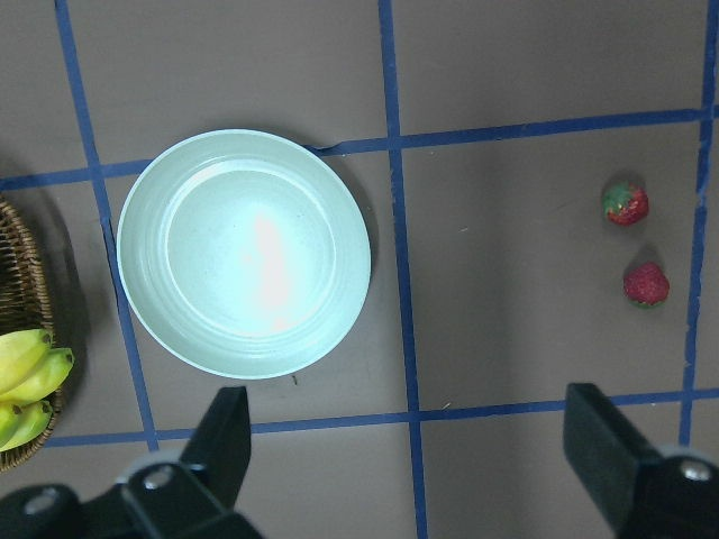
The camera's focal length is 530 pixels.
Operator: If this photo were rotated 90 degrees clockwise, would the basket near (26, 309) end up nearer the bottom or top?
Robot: top
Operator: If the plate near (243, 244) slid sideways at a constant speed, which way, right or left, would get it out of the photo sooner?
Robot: left
